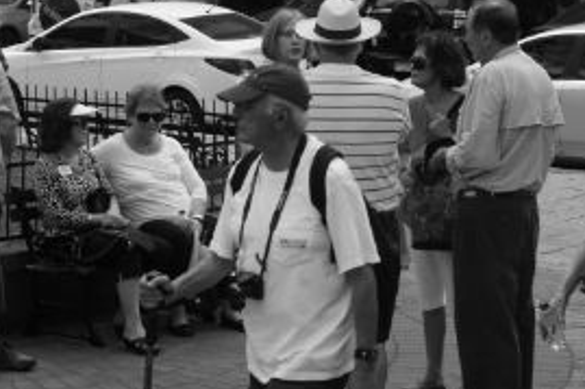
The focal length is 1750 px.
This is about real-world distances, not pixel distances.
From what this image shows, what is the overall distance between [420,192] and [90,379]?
1.89 metres

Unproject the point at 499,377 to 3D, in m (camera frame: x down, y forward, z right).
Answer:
(0.72, 6.87, 0.81)

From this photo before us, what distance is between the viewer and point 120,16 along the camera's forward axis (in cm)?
1828

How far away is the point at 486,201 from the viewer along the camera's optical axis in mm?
6857

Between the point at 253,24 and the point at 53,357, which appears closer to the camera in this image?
the point at 53,357

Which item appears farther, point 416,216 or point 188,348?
point 188,348

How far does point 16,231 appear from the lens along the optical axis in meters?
9.85

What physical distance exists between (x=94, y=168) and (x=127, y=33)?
9.40 m

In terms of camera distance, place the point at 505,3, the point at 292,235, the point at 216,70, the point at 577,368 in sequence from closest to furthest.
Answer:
the point at 292,235 < the point at 505,3 < the point at 577,368 < the point at 216,70

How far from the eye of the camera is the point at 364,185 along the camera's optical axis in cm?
678

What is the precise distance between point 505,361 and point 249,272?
6.24 ft

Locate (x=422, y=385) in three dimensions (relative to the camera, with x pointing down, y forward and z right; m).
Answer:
(0.86, 7.89, 0.59)

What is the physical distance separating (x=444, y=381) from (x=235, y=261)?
3.00 meters

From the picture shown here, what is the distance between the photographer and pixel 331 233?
17.1 feet

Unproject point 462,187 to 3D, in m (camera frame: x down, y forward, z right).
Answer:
(-0.03, 6.92, 0.67)

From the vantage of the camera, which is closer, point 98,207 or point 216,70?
point 98,207

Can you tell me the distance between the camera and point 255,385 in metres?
5.36

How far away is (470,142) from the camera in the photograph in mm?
6731

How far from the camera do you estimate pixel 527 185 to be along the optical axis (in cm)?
687

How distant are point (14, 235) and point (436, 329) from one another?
112 inches

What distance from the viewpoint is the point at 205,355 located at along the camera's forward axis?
8787mm

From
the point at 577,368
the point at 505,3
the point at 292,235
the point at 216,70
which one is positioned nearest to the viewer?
the point at 292,235

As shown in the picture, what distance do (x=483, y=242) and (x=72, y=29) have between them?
1220 cm
